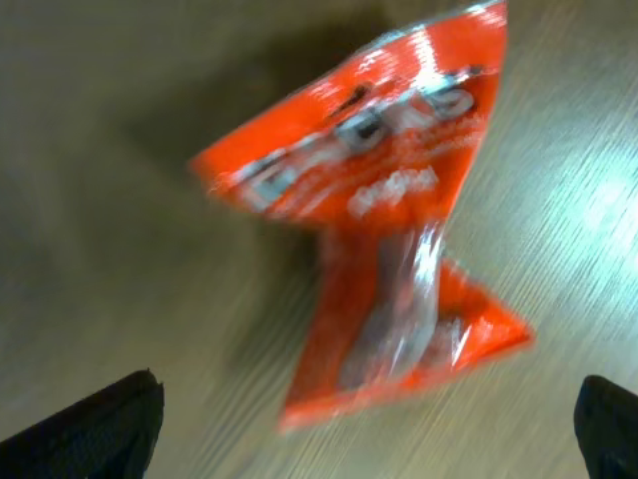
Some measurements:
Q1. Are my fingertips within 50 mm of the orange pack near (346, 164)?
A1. nope

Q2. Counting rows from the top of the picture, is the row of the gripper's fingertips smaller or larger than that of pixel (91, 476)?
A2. smaller

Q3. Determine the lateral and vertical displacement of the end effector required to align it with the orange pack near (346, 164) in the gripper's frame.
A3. 8 mm to the left, then 31 mm up

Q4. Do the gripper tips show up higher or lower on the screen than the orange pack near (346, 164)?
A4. lower

